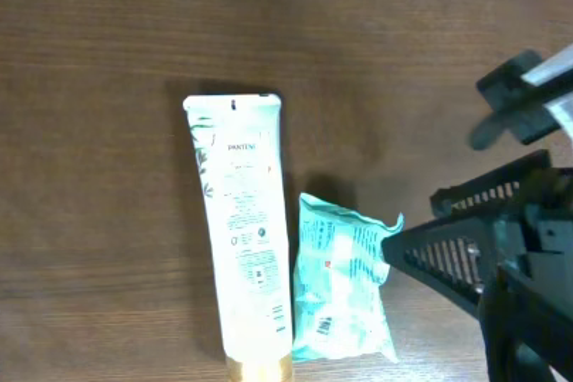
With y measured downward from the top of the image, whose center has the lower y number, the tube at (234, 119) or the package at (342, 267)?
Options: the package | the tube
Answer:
the tube
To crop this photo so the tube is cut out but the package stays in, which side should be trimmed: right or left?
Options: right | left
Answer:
left
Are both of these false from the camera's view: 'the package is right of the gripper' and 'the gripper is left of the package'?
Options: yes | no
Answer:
no
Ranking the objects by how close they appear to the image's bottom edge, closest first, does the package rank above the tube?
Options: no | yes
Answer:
yes
